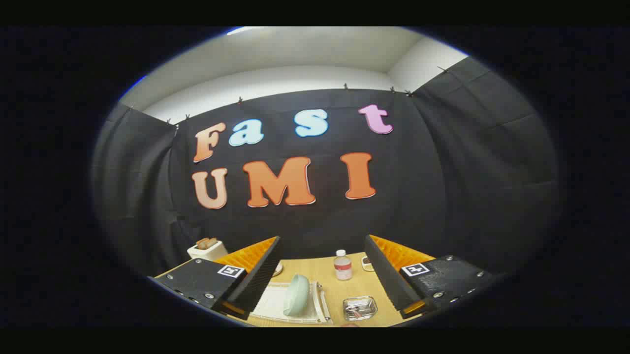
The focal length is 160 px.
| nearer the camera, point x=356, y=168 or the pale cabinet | No pale cabinet in this image |
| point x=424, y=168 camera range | 74 centimeters |
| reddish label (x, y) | x=342, y=267 |
